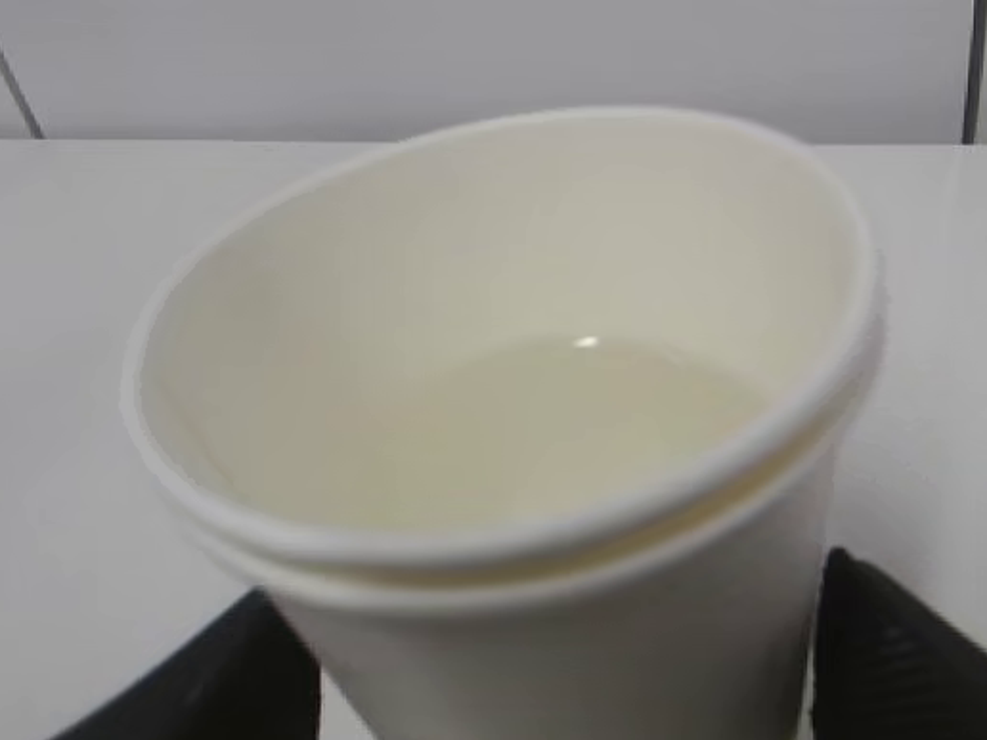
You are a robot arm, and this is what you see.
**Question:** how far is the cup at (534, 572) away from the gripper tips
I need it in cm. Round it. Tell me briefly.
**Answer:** From the end effector fingertips to the cup at (534, 572) it is 5 cm.

